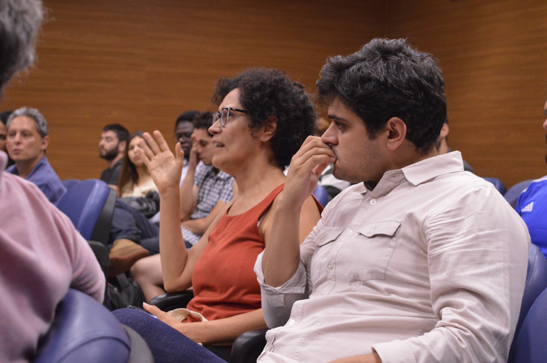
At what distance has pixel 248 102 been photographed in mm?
1784

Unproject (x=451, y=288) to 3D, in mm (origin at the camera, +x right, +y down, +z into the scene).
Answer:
(350, 211, 931)

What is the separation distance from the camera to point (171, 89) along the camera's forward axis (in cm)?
613

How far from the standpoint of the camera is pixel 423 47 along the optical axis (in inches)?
236

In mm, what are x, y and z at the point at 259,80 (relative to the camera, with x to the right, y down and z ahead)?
(-52, -386, 1805)

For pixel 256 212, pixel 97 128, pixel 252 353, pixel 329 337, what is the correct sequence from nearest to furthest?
pixel 329 337 < pixel 252 353 < pixel 256 212 < pixel 97 128

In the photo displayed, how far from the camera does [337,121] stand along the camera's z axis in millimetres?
1266

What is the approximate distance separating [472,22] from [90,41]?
4.53m

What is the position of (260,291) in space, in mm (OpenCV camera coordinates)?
(-41, 351, 1507)

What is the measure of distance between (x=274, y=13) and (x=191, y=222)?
4273 millimetres

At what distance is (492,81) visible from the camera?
16.2ft

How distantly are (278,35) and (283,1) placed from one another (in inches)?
18.2

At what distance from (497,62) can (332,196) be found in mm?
2937

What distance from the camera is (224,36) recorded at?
6254 mm

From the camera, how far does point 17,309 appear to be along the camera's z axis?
1.83ft

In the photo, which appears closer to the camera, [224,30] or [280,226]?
[280,226]

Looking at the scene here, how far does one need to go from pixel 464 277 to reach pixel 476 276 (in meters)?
0.02

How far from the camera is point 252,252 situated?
5.05 ft

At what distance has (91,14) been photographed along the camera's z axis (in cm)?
588

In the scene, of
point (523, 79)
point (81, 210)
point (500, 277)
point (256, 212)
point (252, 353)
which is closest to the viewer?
point (500, 277)

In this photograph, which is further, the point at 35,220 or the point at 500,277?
the point at 500,277

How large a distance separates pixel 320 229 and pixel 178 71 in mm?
5187
